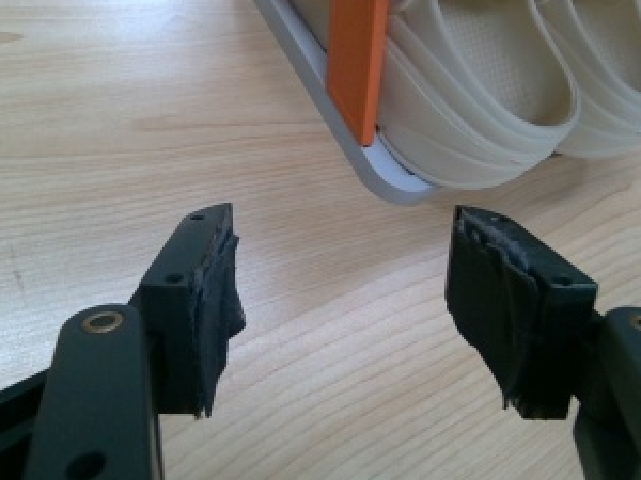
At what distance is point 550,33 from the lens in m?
0.252

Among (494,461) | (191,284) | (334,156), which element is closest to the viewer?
(191,284)

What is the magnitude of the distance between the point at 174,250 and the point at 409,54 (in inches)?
6.43

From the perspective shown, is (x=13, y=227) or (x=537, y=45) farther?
(x=537, y=45)

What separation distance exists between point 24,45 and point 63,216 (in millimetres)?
84

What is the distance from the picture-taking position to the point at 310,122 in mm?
237

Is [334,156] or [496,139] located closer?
[496,139]

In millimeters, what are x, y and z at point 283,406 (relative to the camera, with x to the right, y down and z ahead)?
(-14, 62, 173)

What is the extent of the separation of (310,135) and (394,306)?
93 mm

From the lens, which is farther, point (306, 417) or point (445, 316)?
point (445, 316)

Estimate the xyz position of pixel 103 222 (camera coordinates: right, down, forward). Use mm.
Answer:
(-83, -7, 174)

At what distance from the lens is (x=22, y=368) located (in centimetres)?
14.4

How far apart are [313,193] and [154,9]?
12.4cm

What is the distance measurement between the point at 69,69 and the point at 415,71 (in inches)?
5.98

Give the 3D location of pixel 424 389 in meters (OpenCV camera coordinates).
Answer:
(0.043, 0.063, 0.199)

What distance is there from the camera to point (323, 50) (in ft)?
0.809

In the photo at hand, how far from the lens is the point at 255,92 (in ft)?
0.756

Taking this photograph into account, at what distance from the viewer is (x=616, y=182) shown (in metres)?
0.320

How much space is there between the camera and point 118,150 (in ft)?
0.618

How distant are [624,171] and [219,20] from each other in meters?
0.288

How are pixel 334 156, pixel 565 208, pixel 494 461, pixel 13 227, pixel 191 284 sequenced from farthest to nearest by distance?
pixel 565 208 > pixel 334 156 > pixel 494 461 > pixel 13 227 > pixel 191 284

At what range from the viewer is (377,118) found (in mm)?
232

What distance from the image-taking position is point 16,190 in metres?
0.166
